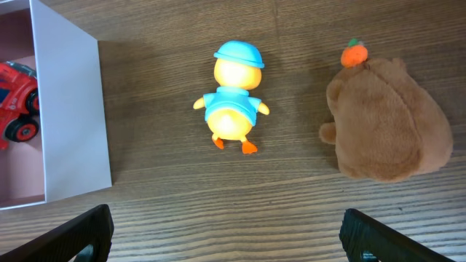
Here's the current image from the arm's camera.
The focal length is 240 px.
If the red toy located at (x=18, y=81) were turned to face toward the duck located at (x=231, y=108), which way would it face in the image, left or right?
right

Measuring sideways from the brown plush toy located at (x=389, y=133), which edge of the frame, left or right, could a ruler reach only in the longest distance?
left

After a 180-degree roll of the camera about its lens axis, is the brown plush toy located at (x=389, y=133) pictured to the right or left of the red toy located at (x=18, y=81)?
left

In pixel coordinates with the origin at the top-left and y increasing downward, which has the larger y value: the brown plush toy located at (x=389, y=133) or the blue hat?
the brown plush toy

